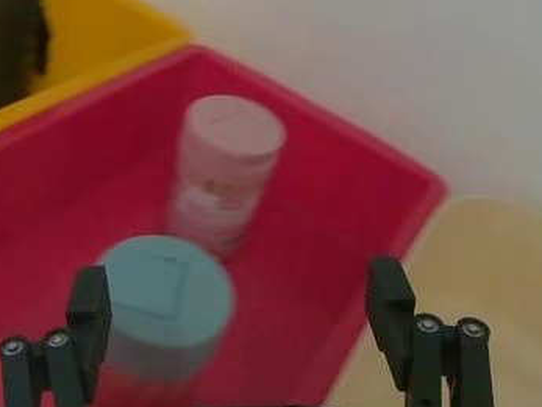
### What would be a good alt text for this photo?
A robot gripper hovers over a red bin holding a pale pink-lidded jar and a light blue-lidded container.

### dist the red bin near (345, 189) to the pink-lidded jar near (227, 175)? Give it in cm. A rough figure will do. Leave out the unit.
9

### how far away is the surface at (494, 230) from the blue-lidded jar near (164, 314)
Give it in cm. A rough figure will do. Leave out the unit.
21

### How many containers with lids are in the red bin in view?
Two containers

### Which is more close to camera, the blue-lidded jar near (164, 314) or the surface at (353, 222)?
blue-lidded jar near (164, 314)

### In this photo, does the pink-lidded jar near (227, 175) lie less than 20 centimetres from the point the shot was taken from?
no

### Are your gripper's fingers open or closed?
They are open, with a wide gap between them.

